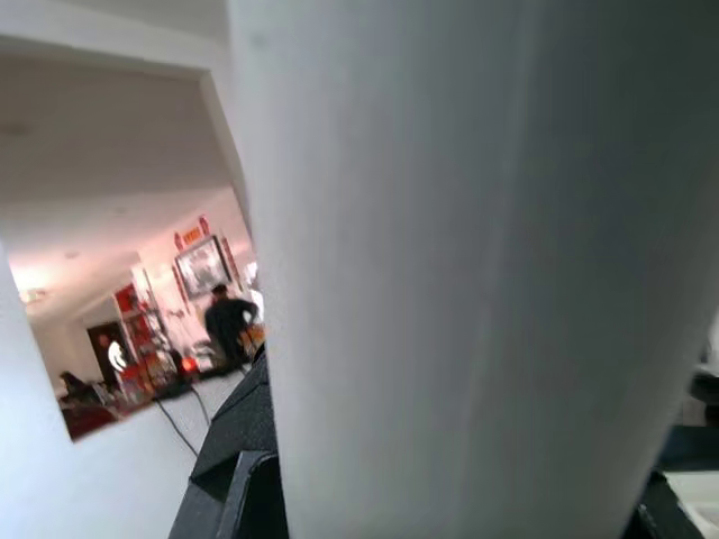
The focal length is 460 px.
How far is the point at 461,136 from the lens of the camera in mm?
44

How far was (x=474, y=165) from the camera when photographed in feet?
0.145

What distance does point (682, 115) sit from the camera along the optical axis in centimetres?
4.4

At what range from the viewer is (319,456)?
0.062m

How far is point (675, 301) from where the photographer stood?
49mm

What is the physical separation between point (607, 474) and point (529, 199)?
41mm

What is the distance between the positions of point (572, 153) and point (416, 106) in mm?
16

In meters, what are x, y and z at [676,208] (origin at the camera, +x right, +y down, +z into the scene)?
(0.032, -0.006, 0.046)

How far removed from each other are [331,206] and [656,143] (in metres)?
0.033

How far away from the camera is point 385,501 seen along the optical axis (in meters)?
0.062

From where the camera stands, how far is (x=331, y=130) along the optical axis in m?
0.047

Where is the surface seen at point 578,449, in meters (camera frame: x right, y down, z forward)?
(0.027, 0.023, 0.056)

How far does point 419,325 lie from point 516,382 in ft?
0.043

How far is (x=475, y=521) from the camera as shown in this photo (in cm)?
6.3

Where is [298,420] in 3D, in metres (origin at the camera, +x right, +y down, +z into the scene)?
(-0.008, 0.021, 0.062)

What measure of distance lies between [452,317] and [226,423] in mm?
43

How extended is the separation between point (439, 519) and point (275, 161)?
0.172ft

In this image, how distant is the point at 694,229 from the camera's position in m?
0.048
